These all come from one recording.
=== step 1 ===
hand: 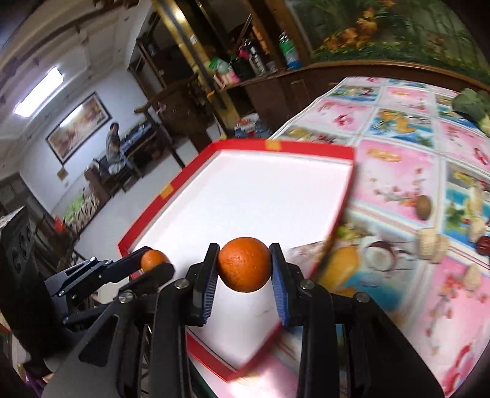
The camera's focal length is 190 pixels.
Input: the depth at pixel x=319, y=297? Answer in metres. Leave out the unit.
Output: 0.07
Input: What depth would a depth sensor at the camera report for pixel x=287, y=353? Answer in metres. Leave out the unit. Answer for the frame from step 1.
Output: 0.11
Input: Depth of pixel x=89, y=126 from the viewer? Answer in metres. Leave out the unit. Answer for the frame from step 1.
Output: 3.26
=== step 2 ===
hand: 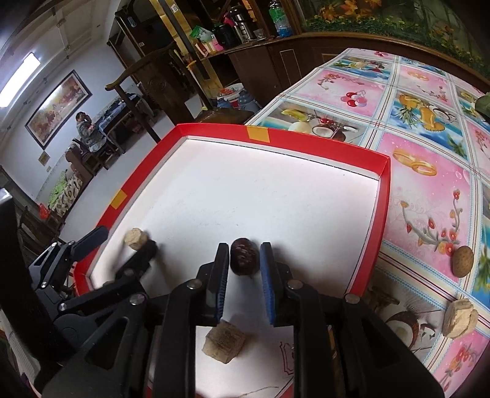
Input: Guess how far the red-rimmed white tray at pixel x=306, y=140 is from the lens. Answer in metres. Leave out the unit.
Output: 0.15
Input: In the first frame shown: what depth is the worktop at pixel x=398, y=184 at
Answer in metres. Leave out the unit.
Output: 0.16
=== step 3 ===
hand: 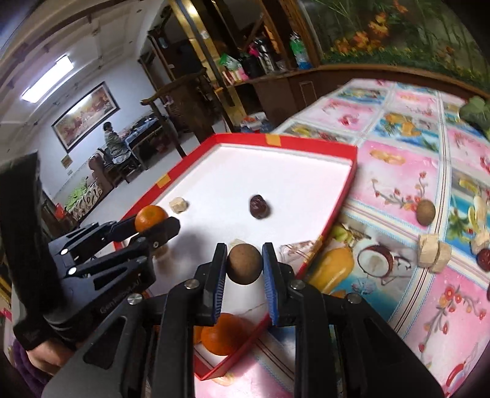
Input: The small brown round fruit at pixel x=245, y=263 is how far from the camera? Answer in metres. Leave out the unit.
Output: 0.10
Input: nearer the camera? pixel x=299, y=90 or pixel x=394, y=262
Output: pixel x=394, y=262
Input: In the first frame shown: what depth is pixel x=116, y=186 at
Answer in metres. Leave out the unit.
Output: 3.49
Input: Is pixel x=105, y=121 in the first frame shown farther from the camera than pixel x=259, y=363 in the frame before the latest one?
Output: Yes.
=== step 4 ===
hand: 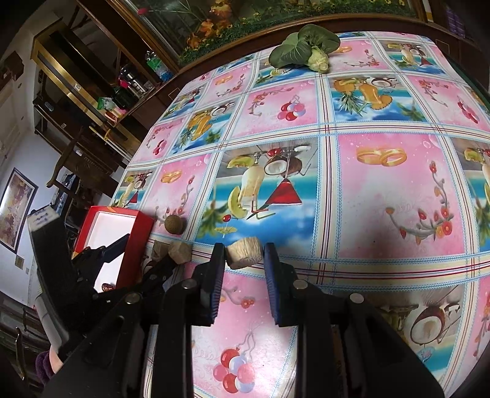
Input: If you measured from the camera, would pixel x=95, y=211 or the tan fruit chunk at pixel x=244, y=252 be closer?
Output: tan fruit chunk at pixel x=244, y=252
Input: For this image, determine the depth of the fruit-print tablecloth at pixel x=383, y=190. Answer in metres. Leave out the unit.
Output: 0.12
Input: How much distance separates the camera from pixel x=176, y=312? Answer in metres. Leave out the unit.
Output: 0.06
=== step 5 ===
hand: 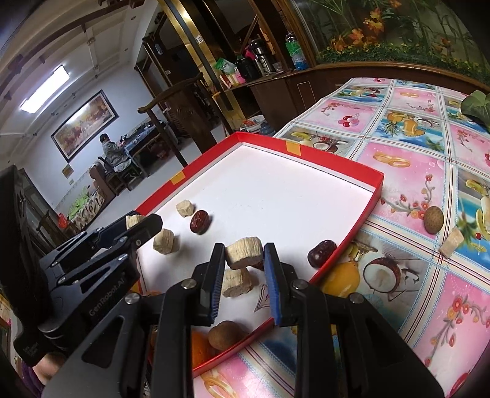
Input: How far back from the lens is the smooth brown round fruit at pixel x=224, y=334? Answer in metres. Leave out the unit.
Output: 0.11
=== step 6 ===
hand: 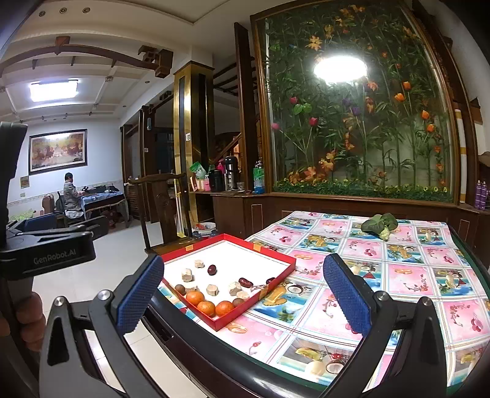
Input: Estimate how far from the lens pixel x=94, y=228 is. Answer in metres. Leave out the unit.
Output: 0.12
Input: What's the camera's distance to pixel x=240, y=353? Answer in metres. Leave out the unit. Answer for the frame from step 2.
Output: 0.09
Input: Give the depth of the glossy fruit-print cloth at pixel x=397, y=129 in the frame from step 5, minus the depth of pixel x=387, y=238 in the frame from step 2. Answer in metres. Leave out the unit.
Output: 0.10
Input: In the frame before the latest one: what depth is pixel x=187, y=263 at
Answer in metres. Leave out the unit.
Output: 0.19
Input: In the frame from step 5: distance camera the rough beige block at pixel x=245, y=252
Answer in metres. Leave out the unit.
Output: 0.11
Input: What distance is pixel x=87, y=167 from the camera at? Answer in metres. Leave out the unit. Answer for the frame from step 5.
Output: 3.49
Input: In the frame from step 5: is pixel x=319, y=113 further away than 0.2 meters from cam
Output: Yes.
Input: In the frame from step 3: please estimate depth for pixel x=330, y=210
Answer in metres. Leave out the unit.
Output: 0.17
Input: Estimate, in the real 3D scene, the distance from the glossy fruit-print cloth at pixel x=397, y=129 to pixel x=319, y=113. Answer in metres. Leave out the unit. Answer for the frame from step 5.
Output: 0.16
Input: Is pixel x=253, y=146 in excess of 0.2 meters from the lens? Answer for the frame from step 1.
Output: Yes.
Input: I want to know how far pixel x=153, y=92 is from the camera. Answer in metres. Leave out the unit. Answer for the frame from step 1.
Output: 3.78
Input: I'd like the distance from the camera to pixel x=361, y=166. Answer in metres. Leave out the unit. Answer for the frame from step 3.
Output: 0.20
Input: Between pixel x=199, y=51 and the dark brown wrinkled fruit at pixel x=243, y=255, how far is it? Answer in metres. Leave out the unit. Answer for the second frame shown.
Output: 1.96
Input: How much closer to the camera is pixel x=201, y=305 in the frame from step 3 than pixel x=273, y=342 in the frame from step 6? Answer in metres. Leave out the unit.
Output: 0.15
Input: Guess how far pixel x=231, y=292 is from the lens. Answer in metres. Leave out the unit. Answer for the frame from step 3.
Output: 0.15
